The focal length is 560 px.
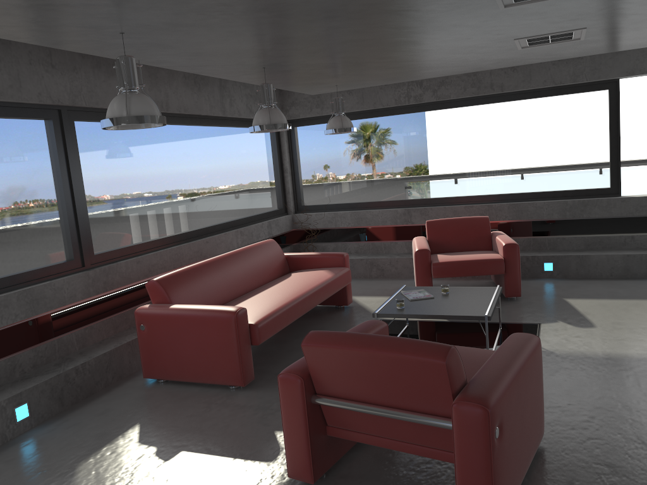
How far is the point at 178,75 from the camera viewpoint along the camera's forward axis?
21.0 feet

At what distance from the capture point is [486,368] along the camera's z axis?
2783 millimetres

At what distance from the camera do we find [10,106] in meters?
4.51

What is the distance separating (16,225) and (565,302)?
5.46 meters

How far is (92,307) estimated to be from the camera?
5146 mm

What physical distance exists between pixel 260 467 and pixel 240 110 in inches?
211

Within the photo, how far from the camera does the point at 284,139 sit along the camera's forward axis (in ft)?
29.0

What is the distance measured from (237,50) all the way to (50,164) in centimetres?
205

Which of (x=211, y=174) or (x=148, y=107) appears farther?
(x=211, y=174)

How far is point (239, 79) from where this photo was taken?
18.2 ft

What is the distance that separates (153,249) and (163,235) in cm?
31

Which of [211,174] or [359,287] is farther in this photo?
[359,287]

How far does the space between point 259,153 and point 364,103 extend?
1728mm

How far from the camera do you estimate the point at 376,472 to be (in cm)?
317

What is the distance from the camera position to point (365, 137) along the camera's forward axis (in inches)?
336

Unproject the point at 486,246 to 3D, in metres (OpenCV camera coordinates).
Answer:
(2.05, 0.05, 7.06)

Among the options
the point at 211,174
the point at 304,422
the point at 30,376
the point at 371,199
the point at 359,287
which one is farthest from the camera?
the point at 371,199

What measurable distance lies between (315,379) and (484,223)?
186 inches

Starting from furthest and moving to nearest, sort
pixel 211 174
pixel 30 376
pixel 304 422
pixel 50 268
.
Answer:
pixel 211 174 > pixel 50 268 > pixel 30 376 > pixel 304 422

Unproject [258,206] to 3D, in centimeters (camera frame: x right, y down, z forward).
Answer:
(-96, -54, 832)

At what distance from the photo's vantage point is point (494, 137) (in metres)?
7.81

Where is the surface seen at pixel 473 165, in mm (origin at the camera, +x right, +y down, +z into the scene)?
(2138, -1094, 7983)

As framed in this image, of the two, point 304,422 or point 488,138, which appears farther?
point 488,138
